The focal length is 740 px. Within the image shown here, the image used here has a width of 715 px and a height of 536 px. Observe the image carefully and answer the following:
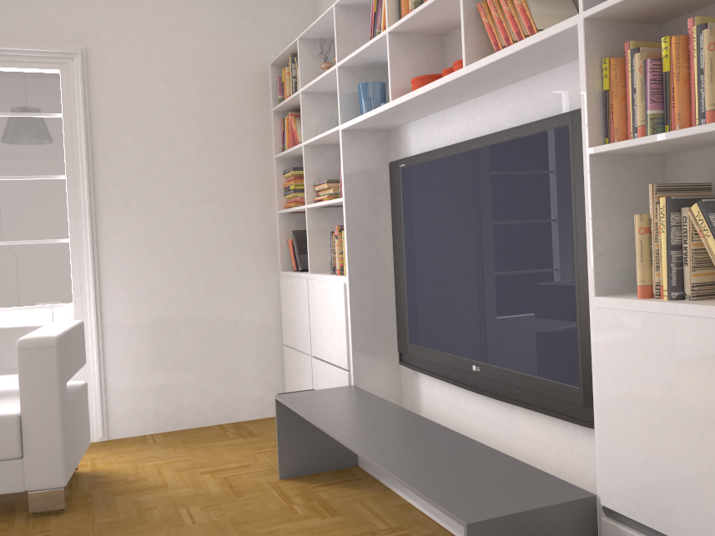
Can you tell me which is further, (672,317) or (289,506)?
(289,506)

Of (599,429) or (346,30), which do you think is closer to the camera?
(599,429)

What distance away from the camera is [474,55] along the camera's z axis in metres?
2.71

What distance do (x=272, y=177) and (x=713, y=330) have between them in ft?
12.7

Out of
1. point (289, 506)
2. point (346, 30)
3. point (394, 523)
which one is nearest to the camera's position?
point (394, 523)

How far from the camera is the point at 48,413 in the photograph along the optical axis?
11.4 feet

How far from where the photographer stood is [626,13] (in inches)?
80.7

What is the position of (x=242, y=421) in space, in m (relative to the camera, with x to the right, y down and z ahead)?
(-0.79, 1.06, 5.15)

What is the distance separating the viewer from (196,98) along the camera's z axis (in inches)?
197

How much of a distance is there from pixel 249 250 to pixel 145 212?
729mm

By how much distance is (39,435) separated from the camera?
3.46 metres

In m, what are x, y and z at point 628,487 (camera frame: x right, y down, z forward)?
(0.74, 0.60, 2.00)

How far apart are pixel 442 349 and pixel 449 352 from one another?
6 cm

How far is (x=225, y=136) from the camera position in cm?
507

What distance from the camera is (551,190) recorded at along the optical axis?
2.59 metres

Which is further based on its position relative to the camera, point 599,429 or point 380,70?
point 380,70

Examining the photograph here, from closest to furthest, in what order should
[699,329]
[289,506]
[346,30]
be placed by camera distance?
[699,329] → [289,506] → [346,30]

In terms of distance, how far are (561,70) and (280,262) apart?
297 cm

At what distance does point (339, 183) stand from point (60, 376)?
1856 millimetres

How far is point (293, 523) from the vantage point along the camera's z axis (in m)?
3.22

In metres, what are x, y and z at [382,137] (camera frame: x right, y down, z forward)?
(0.14, -0.72, 4.03)

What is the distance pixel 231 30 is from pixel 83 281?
195cm

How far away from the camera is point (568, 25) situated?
7.02ft
